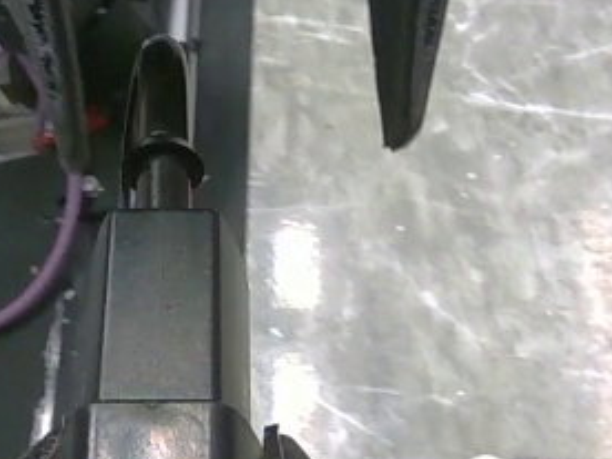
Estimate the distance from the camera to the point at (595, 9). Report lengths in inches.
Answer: About 19.3 inches.
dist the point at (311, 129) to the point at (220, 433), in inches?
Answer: About 15.8 inches.
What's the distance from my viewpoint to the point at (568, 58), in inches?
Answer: About 18.9 inches.
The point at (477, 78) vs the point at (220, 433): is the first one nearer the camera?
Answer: No.
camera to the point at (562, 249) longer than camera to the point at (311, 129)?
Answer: No.
